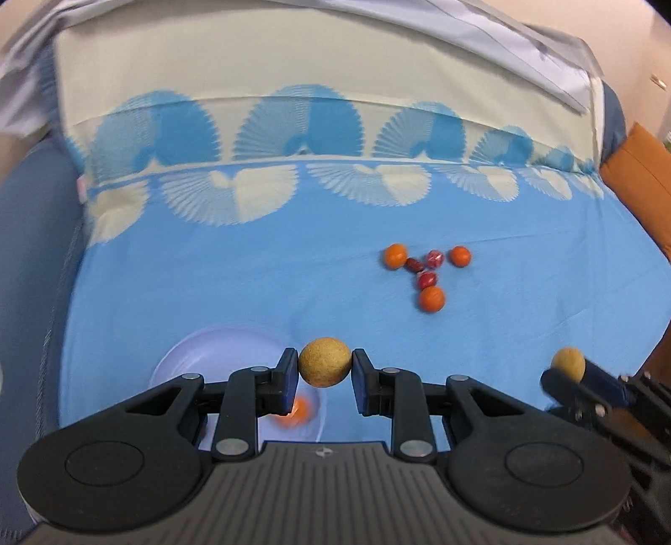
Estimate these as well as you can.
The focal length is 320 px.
Q: Which one's further back, pixel (x=395, y=128) or the blue sheet seen at (x=251, y=293)?
A: pixel (x=395, y=128)
Q: How far are pixel (x=105, y=399) and the blue sheet seen at (x=251, y=293) from each other? I need it in inches. Just the number.
A: 10.0
Q: From where this photo was taken, how far away is the pale bowl seen at (x=197, y=357)? I need it in inches. Just the number.
A: 13.4
